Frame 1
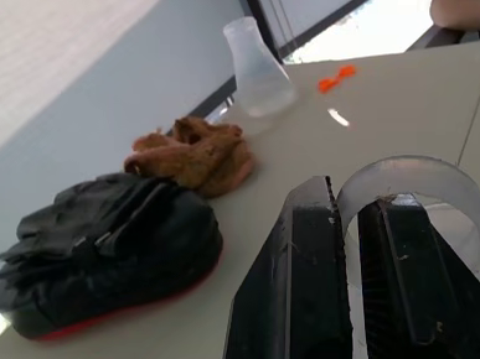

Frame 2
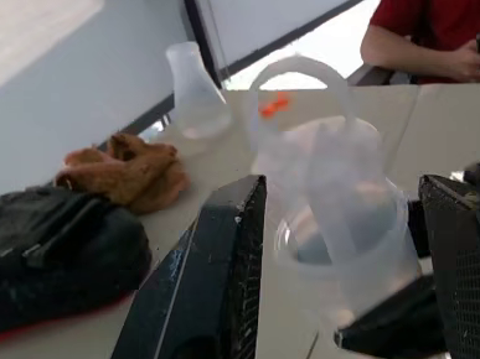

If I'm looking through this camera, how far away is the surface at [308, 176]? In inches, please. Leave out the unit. 4.9
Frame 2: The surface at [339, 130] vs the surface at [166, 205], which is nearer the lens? surface at [339, 130]
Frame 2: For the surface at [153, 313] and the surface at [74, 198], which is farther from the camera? surface at [74, 198]
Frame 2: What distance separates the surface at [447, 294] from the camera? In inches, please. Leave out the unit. 3.5
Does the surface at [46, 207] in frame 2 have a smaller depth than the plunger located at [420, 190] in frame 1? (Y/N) N
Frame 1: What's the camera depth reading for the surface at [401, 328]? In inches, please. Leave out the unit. 2.4
